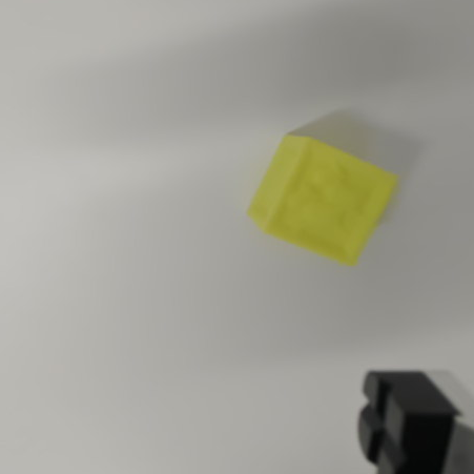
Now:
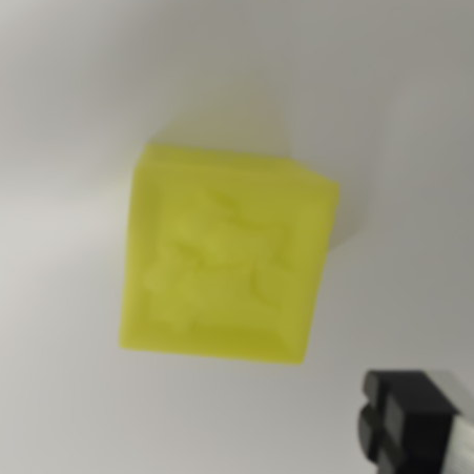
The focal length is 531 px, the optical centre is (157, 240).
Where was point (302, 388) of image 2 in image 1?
[326, 307]
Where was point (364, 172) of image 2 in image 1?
[403, 186]
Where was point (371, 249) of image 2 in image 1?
[393, 232]
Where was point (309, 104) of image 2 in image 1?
[385, 138]
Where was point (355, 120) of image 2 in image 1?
[407, 154]
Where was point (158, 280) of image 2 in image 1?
[294, 200]
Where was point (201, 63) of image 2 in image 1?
[334, 96]
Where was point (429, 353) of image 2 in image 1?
[406, 306]
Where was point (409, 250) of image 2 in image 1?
[414, 239]
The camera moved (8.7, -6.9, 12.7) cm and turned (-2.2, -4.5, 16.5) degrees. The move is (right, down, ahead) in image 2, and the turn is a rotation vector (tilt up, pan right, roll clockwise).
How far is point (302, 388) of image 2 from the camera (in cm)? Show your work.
Same point in image 1: (326, 307)
Lens distortion: small
Corrected for the turn = (326, 307) rotated by (2.2, 4.5, -16.5) degrees = (382, 230)
Parallax in y = 230 - 388 = -158 px
Pixels from centre = 230 - 240 = -10 px
Depth = (focal length * move down - pixels from centre * move ahead) / parallax = (531 * (-6.9) - (-10) * 12.7) / (-158) = (-3663.9 - (-127)) / (-158) = -3536.9 / (-158) = 22.4 cm
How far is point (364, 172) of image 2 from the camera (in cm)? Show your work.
Same point in image 1: (403, 186)
Lens distortion: small
Corrected for the turn = (403, 186) rotated by (2.2, 4.5, -16.5) degrees = (427, 86)
Parallax in y = 86 - 172 = -86 px
Pixels from centre = 86 - 240 = -154 px
Depth = (focal length * move down - pixels from centre * move ahead) / parallax = (531 * (-6.9) - (-154) * 12.7) / (-86) = (-3663.9 - (-1955.8)) / (-86) = -1708.1 / (-86) = 19.9 cm
